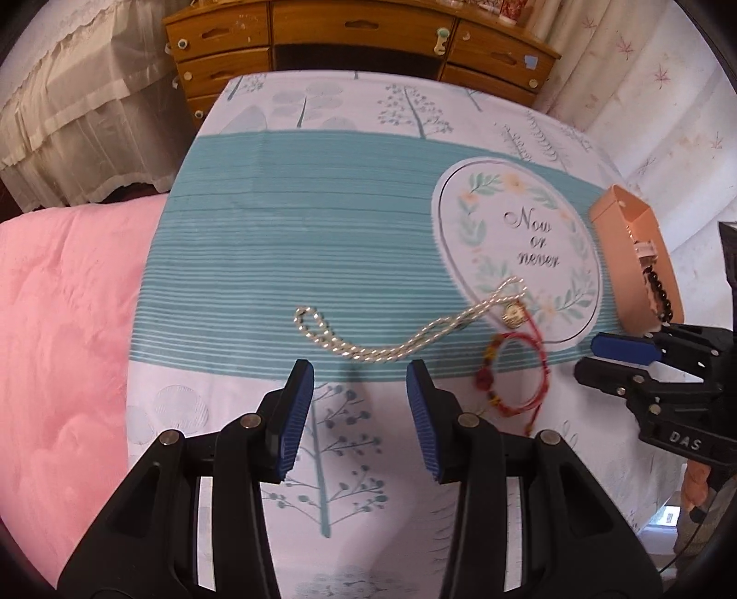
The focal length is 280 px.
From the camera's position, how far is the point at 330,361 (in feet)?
0.570

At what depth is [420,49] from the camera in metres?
0.574

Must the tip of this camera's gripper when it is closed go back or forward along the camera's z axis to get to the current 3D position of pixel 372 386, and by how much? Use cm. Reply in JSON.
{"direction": "forward", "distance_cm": 3.9}

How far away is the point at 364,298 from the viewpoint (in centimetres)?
19.1

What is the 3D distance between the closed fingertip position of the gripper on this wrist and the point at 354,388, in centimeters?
4.7

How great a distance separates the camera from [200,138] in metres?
0.239

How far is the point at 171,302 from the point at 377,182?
0.634 feet

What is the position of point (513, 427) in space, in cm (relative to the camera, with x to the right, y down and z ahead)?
(10.9, 9.9, 16.6)

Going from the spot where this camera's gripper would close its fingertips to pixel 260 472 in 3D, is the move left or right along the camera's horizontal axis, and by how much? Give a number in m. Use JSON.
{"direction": "left", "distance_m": 0.029}

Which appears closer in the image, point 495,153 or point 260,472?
point 260,472

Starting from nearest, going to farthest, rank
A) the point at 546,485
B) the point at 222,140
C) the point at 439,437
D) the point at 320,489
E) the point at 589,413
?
the point at 546,485 → the point at 439,437 → the point at 320,489 → the point at 589,413 → the point at 222,140

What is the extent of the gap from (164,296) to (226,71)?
33.69 inches

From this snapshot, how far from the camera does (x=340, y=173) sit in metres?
0.231

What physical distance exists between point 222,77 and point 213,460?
3.288 feet

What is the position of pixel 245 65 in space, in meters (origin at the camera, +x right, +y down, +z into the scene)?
(-0.356, -0.684, 0.603)

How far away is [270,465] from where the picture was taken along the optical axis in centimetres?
6.5

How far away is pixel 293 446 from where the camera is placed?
0.263 feet

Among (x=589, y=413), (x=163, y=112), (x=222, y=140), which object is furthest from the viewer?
(x=163, y=112)

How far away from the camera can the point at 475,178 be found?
0.815 feet

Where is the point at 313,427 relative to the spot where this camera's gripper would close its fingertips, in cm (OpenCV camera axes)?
(-3.0, 4.9, 2.7)

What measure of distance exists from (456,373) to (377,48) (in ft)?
2.766

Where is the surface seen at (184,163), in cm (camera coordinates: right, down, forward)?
(-17.8, -12.7, 22.4)

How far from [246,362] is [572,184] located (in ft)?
1.347

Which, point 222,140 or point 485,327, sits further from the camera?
point 222,140

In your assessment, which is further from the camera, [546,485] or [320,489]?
[320,489]

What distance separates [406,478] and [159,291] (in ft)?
0.721

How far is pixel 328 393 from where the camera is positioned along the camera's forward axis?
16.6 cm
